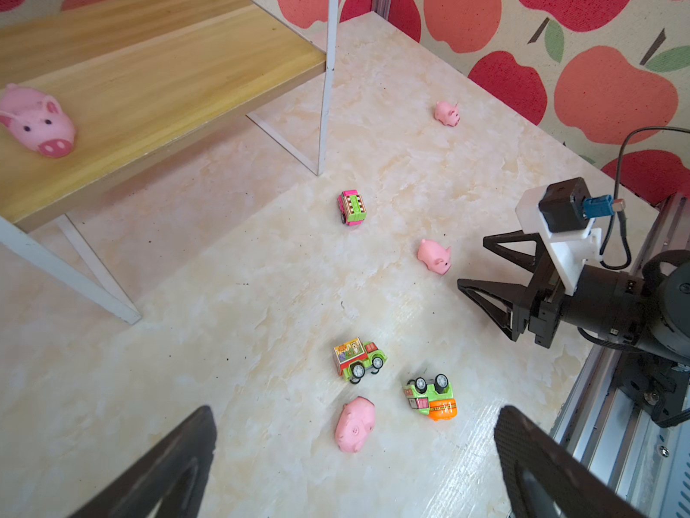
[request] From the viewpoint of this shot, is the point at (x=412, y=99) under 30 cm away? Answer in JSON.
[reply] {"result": false}
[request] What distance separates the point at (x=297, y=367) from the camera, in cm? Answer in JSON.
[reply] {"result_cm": 31.7}
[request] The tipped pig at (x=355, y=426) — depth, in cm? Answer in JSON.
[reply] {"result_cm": 27.2}
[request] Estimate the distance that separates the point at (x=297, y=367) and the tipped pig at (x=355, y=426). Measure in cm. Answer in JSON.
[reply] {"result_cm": 8.4}
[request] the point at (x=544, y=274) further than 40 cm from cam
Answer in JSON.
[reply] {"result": false}
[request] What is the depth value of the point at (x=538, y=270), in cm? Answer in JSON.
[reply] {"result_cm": 27.9}
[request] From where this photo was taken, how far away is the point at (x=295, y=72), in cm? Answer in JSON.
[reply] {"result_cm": 28.1}
